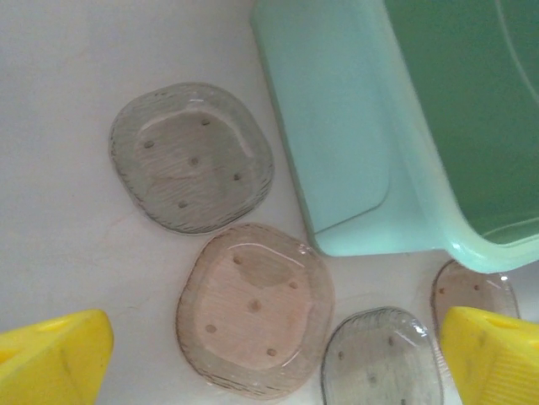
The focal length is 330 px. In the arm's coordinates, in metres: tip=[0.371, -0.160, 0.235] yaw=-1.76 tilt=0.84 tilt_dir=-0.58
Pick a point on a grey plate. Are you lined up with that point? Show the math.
Grey plate: at (192, 159)
Where the gripper would land, going straight down: (177, 315)
Error right in the picture ~ 0.004 m
Error up in the picture ~ 0.146 m
Picture right, in the arm's axes = (cos(yaw), sin(yaw)) = (cos(-1.76), sin(-1.76)) = (-0.188, -0.982)
Picture up, in the arm's axes = (-sin(yaw), cos(yaw)) = (0.982, -0.188)
Move = error right * picture right + error up * picture up = 0.004 * (-0.188, -0.982) + 0.146 * (0.982, -0.188) = (0.143, -0.031) m
Target = tip + move = (0.371, -0.160) + (0.143, -0.031) = (0.514, -0.191) m
Distance to move = sqrt(0.143**2 + (-0.031)**2) = 0.146 m
Lined up (within 0.02 m)? 0.146 >= 0.02, so no
